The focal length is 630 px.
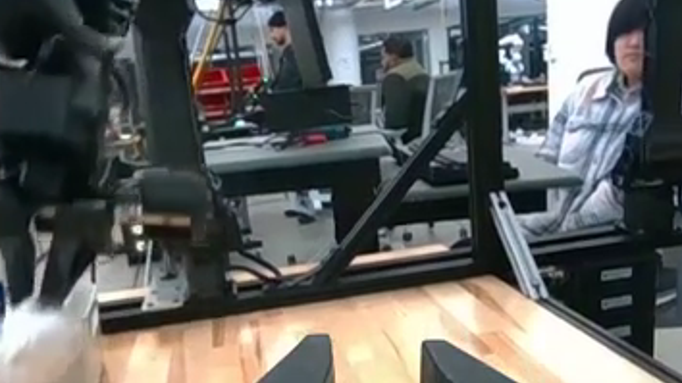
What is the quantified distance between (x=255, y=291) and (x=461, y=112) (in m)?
0.331

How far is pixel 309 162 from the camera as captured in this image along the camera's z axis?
982 millimetres

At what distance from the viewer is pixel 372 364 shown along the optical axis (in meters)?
0.433

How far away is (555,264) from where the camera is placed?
721 millimetres

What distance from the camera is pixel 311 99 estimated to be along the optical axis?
3.792 ft

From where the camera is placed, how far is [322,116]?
3.817 ft

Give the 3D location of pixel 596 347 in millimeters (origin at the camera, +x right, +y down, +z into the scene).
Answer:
(175, 107, 425)

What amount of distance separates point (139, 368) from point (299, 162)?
558 mm

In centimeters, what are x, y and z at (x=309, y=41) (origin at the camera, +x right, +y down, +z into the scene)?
(-5.6, -25.3, 109.1)

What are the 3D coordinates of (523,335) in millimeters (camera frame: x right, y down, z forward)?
(132, 105, 449)

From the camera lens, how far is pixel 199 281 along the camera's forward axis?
614 mm

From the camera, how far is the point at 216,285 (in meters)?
0.598

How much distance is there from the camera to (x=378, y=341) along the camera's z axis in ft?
1.525

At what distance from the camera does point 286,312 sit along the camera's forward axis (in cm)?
53.7
